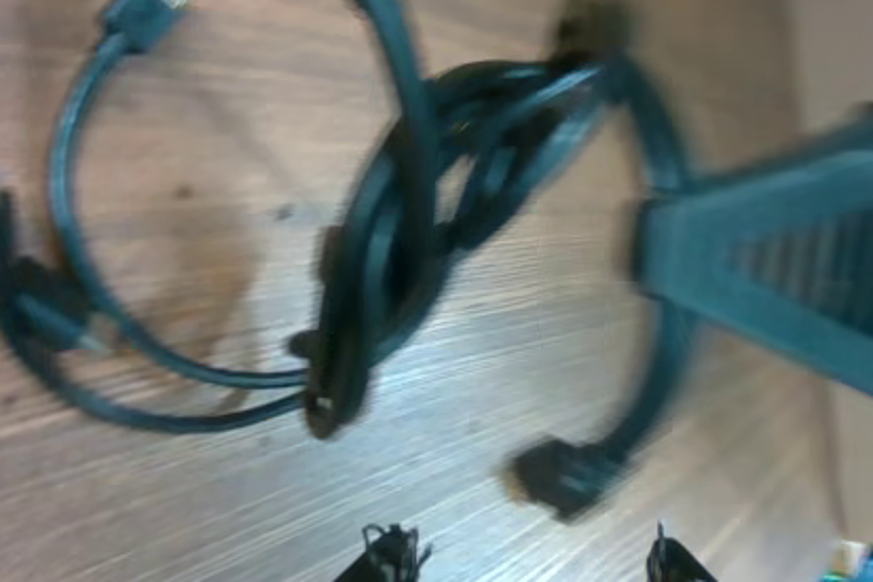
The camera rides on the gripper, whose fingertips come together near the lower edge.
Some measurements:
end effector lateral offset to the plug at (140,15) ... left by 12.6 cm
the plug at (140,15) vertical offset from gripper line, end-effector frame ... up by 6.6 cm
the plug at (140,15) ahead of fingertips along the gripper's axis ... 16.6 cm
